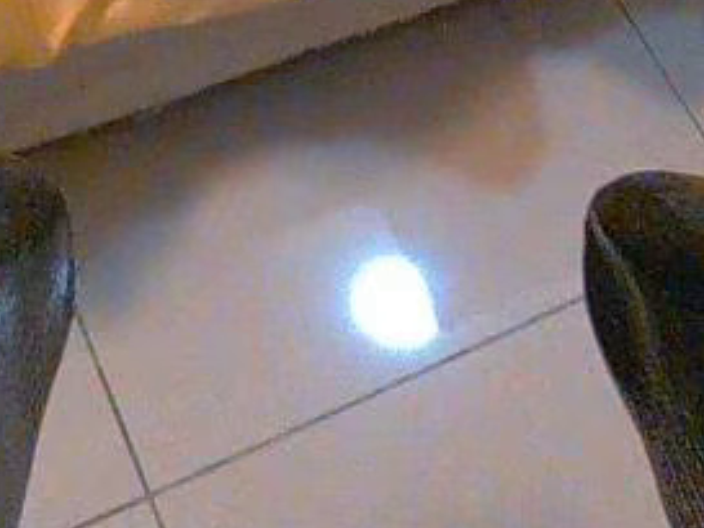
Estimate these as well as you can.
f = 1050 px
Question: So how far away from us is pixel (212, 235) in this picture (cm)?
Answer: Maybe 78.4 cm.

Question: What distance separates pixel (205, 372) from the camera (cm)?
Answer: Its depth is about 76.3 cm.

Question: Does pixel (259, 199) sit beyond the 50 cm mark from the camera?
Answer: yes

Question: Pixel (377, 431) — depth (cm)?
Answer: Roughly 78.5 cm.

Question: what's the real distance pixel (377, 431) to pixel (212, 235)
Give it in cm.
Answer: Just about 18.5 cm.

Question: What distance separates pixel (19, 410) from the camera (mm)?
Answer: I'd estimate 85 mm.

